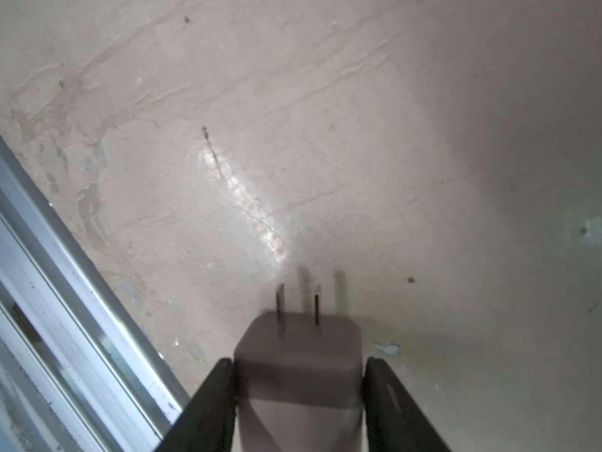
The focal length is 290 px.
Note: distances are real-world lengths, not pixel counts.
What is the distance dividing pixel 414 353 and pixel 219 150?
4.01 inches

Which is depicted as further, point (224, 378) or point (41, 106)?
point (41, 106)

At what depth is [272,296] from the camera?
4.65 inches

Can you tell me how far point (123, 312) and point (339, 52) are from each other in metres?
0.133

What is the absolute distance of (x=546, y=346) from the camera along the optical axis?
10.3 centimetres

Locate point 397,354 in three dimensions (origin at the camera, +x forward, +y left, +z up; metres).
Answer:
(0.113, -0.036, -0.045)

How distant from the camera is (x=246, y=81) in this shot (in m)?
0.105

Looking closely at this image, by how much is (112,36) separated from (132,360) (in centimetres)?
12.7

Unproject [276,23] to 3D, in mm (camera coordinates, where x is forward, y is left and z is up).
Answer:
(100, 8, 66)

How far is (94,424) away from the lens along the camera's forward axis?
0.471 ft

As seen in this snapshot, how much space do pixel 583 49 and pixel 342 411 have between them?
124mm

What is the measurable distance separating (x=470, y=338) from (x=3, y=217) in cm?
20.2

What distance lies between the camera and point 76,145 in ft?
0.402

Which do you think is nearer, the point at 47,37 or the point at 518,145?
the point at 518,145

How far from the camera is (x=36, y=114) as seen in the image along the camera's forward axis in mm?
123

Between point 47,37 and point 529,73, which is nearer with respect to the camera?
point 529,73

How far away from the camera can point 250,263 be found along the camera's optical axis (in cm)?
11.7

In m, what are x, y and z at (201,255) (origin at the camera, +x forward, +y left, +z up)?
(0.121, 0.041, -0.011)

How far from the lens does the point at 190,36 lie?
106 mm

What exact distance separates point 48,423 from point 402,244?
180mm

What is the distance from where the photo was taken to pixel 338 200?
0.107 meters
